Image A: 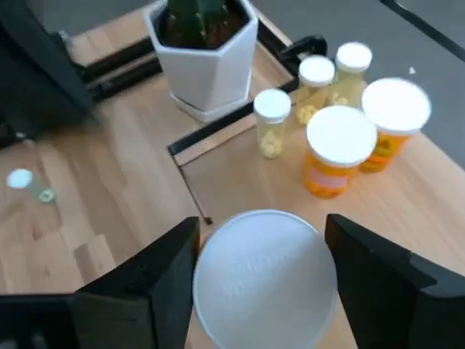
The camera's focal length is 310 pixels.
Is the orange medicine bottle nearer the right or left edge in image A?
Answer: right
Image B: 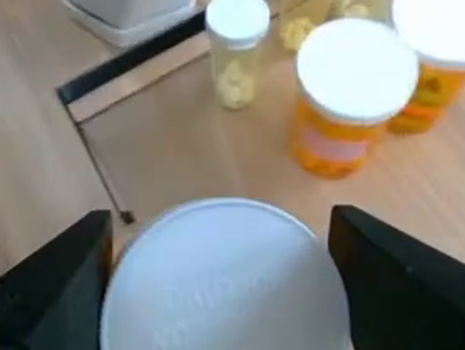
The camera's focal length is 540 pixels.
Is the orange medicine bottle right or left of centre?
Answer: right
